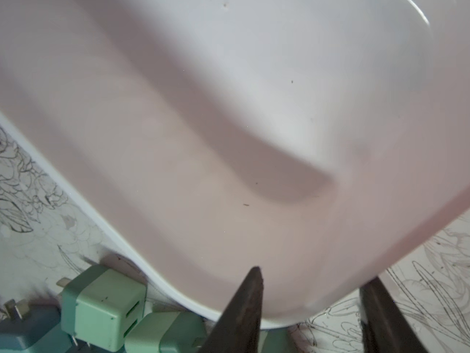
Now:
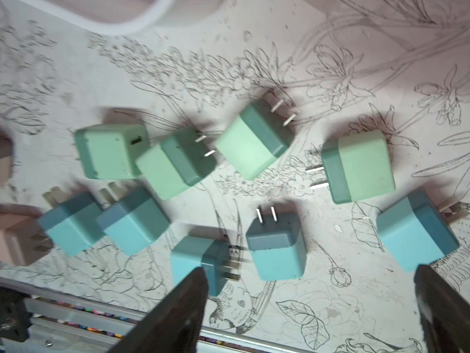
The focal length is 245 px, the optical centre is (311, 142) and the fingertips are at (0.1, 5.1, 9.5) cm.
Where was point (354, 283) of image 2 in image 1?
out of view
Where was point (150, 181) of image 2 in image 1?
out of view
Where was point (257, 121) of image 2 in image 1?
out of view
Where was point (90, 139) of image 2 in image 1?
[81, 304]
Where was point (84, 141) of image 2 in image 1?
[74, 304]
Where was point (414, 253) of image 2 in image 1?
out of view
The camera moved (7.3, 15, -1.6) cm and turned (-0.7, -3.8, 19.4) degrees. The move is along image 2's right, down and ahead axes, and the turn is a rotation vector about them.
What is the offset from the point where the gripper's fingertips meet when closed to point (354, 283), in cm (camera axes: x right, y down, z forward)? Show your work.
Match in image 1: out of view, so can't triangulate
Depth by eye ≈ 22.9 cm
Right of the camera ≈ 4.0 cm
Down from the camera ≈ 12.3 cm
Offset = (right, down, depth) - fingertips = (4.0, 12.3, 22.9) - (0.1, 5.1, 9.5) = (3.9, 7.2, 13.4) cm
Would the fingertips close on that exact spot? no
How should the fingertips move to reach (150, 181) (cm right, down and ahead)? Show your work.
Match in image 1: out of view, so can't triangulate
Depth by eye ≈ 20.0 cm
Right of the camera ≈ -13.2 cm
Down from the camera ≈ 3.0 cm
Offset = (right, down, depth) - fingertips = (-13.2, 3.0, 20.0) - (0.1, 5.1, 9.5) = (-13.3, -2.1, 10.5) cm
Would the fingertips close on that exact spot? no
